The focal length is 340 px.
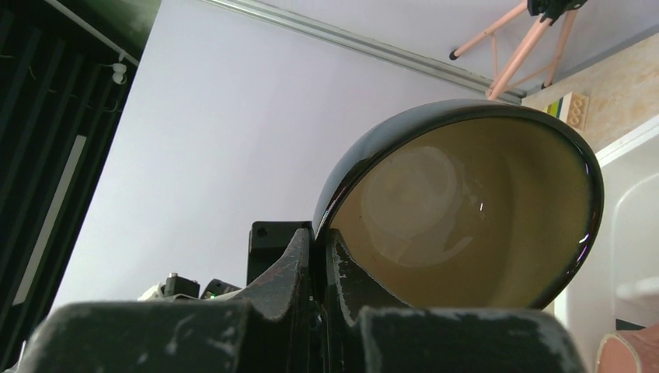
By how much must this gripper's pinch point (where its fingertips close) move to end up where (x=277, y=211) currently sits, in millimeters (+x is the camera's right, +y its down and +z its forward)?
(-125, 36, 687)

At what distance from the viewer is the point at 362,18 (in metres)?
0.743

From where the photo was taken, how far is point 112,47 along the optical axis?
2.004 meters

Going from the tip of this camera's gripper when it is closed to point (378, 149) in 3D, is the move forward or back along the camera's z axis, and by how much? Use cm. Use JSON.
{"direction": "back", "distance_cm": 3.3}

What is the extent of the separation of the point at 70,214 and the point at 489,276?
2702mm

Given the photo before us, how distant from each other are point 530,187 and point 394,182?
2.53 inches

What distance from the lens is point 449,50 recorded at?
74.3cm

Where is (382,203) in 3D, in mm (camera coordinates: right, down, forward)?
(26, 7, 166)

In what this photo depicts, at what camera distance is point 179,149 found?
835 mm

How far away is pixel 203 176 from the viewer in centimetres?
83.5

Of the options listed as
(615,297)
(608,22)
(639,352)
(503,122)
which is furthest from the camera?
(608,22)

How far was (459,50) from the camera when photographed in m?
0.718

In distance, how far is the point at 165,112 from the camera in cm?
83.6

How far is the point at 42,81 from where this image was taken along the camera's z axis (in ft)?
5.842

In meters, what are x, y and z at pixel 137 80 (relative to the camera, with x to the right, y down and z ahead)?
(-0.484, -0.272, 0.836)

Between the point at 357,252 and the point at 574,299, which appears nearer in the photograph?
the point at 357,252

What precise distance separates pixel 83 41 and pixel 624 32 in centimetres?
237.6

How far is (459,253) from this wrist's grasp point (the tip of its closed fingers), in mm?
80

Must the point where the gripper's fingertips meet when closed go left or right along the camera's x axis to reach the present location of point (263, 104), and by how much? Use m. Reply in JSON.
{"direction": "left", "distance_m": 0.160}

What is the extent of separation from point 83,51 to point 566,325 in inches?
100.54

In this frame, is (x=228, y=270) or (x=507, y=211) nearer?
(x=507, y=211)

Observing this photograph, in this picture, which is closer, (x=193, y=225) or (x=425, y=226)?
(x=425, y=226)

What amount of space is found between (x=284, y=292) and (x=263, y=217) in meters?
0.772

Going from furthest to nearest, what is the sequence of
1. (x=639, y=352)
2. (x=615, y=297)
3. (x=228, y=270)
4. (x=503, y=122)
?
(x=228, y=270) > (x=615, y=297) > (x=639, y=352) > (x=503, y=122)

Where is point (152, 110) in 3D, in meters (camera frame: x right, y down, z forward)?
(-0.444, -0.196, 0.836)

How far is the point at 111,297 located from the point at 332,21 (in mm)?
870

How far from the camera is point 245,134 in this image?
836 mm
